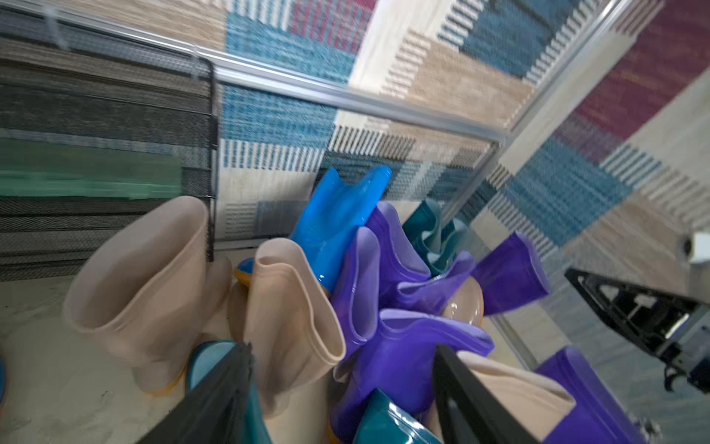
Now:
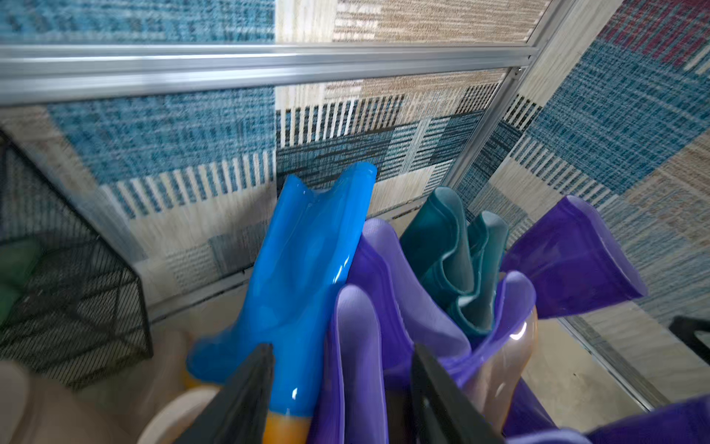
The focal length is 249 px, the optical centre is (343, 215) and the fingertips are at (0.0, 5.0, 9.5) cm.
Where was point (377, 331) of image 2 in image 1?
[378, 254]
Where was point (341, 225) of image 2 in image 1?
[365, 196]
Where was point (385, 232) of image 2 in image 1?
[390, 210]
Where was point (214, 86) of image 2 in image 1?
[306, 98]
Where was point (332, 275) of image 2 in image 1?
[355, 220]
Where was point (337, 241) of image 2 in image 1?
[361, 204]
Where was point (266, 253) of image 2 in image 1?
[311, 206]
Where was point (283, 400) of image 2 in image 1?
[319, 274]
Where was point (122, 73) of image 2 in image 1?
[267, 79]
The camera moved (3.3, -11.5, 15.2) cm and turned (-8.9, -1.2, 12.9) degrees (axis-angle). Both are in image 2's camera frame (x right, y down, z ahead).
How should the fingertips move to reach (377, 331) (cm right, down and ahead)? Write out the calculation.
Match in image 1: (378, 254)
Lens distortion: small
Corrected for the turn = (378, 254) rotated by (8.9, 1.2, -12.9) degrees = (386, 206)
Disparity in y = 206 − 331 = -125 px
Pixels from centre = 206 − 215 = -9 px
Depth = (focal length × move down − pixels from centre × move ahead) / disparity = (249 × (-11.5) − (-9) × 15.2) / (-125) = (-2863.5 − (-136.8)) / (-125) = -2726.7 / (-125) = 21.8 cm
Right of the camera ≈ 3.0 cm
Down from the camera ≈ 9.5 cm
From the fingertips = (right, down, depth) − fingertips = (3.0, 9.5, 21.8) − (0.0, 5.0, 9.5) = (3.0, 4.5, 12.3) cm
Between the fingers? no
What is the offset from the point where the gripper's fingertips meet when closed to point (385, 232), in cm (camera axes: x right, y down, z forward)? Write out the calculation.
Match in image 1: (390, 210)
Lens distortion: small
Corrected for the turn = (390, 210) rotated by (8.9, 1.2, -12.9) degrees = (390, 160)
Disparity in y = 160 − 232 = -72 px
Pixels from centre = 160 − 215 = -55 px
Depth = (focal length × move down − pixels from centre × move ahead) / disparity = (249 × (-11.5) − (-55) × 15.2) / (-72) = (-2863.5 − (-836)) / (-72) = -2027.5 / (-72) = 28.2 cm
Right of the camera ≈ 4.7 cm
Down from the camera ≈ 1.7 cm
From the fingertips = (right, down, depth) − fingertips = (4.7, 1.7, 28.2) − (0.0, 5.0, 9.5) = (4.7, -3.3, 18.7) cm
Between the fingers? no
